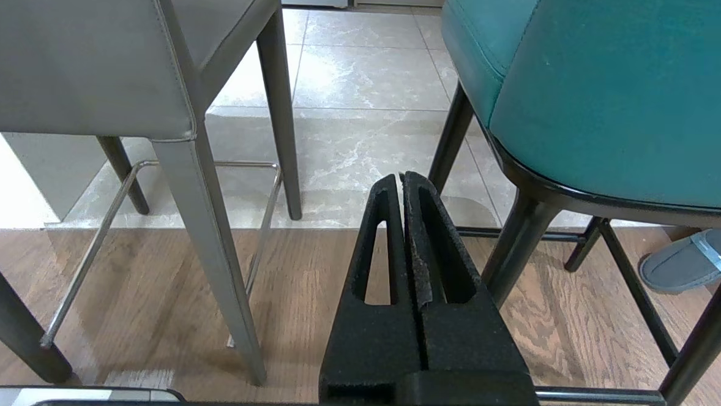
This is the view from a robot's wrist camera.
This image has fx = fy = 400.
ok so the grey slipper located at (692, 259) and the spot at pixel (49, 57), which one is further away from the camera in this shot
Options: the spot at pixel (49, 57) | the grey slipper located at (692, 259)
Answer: the grey slipper located at (692, 259)
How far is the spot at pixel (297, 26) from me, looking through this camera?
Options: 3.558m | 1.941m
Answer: 1.941m
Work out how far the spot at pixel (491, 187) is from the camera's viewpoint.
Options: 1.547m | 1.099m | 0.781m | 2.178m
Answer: 1.099m
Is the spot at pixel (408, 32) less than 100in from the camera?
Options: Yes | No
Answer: Yes
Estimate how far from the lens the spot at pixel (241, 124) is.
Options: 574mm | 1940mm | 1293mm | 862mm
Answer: 1293mm
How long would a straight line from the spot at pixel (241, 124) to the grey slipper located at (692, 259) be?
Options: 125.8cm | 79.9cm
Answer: 125.8cm
